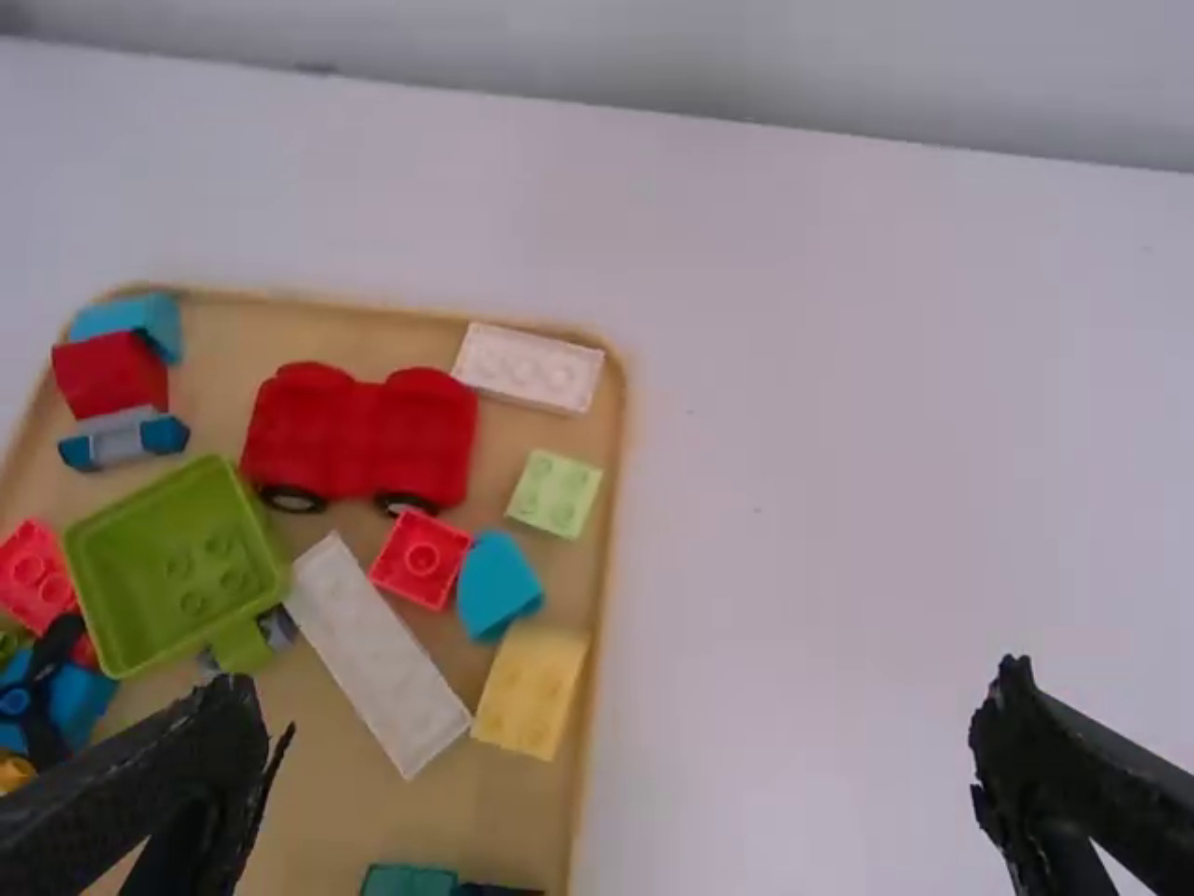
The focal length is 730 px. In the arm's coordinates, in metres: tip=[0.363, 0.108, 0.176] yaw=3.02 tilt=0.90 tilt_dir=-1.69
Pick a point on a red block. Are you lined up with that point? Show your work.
Red block: pixel (416, 568)
Where the gripper would land, going straight down: (622, 776)
Offset right in the picture ≈ -0.080 m
Offset up in the picture ≈ 0.075 m
Picture right, in the arm's axes = (cos(yaw), sin(yaw)) = (cos(3.02), sin(3.02)) = (-0.993, 0.121)
Picture up, in the arm's axes = (-sin(yaw), cos(yaw)) = (-0.121, -0.993)
Move = offset right * picture right + offset up * picture up = -0.080 * (-0.993, 0.121) + 0.075 * (-0.121, -0.993) = (0.070, -0.084) m
Goal = tip + move = (0.363, 0.108) + (0.070, -0.084) = (0.433, 0.024) m
Length of the move = sqrt(0.070^2 + (-0.084)^2) = 0.109 m
Lined up (within 0.02 m)? 0.109 >= 0.02, so no
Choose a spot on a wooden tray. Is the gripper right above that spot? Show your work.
Wooden tray: pixel (487, 812)
Where the gripper would land, going straight down: (622, 776)
Offset right in the picture ≈ -0.051 m
Offset up in the picture ≈ -0.012 m
Picture right, in the arm's axes = (cos(yaw), sin(yaw)) = (cos(3.02), sin(3.02)) = (-0.993, 0.121)
Picture up, in the arm's axes = (-sin(yaw), cos(yaw)) = (-0.121, -0.993)
Move = offset right * picture right + offset up * picture up = -0.051 * (-0.993, 0.121) + (-0.012) * (-0.121, -0.993) = (0.052, 0.006) m
Goal = tip + move = (0.363, 0.108) + (0.052, 0.006) = (0.415, 0.114) m
Length of the move = sqrt(0.052^2 + 0.006^2) = 0.052 m
Lined up (within 0.02 m)? 0.052 >= 0.02, so no
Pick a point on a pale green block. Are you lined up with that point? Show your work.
Pale green block: pixel (556, 486)
Where the gripper would land, going straight down: (622, 776)
Offset right in the picture ≈ -0.026 m
Offset up in the picture ≈ 0.111 m
Picture right, in the arm's axes = (cos(yaw), sin(yaw)) = (cos(3.02), sin(3.02)) = (-0.993, 0.121)
Picture up, in the arm's axes = (-sin(yaw), cos(yaw)) = (-0.121, -0.993)
Move = offset right * picture right + offset up * picture up = -0.026 * (-0.993, 0.121) + 0.111 * (-0.121, -0.993) = (0.012, -0.113) m
Goal = tip + move = (0.363, 0.108) + (0.012, -0.113) = (0.375, -0.005) m
Length of the move = sqrt(0.012^2 + (-0.113)^2) = 0.114 m
Lined up (within 0.02 m)? 0.114 >= 0.02, so no
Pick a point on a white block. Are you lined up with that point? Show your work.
White block: pixel (383, 671)
Where the gripper would land, going straight down: (622, 776)
Offset right in the picture ≈ -0.091 m
Offset up in the picture ≈ 0.037 m
Picture right, in the arm's axes = (cos(yaw), sin(yaw)) = (cos(3.02), sin(3.02)) = (-0.993, 0.121)
Picture up, in the arm's axes = (-sin(yaw), cos(yaw)) = (-0.121, -0.993)
Move = offset right * picture right + offset up * picture up = -0.091 * (-0.993, 0.121) + 0.037 * (-0.121, -0.993) = (0.086, -0.048) m
Goal = tip + move = (0.363, 0.108) + (0.086, -0.048) = (0.449, 0.060) m
Length of the move = sqrt(0.086^2 + (-0.048)^2) = 0.098 m
Lined up (within 0.02 m)? 0.098 >= 0.02, so no
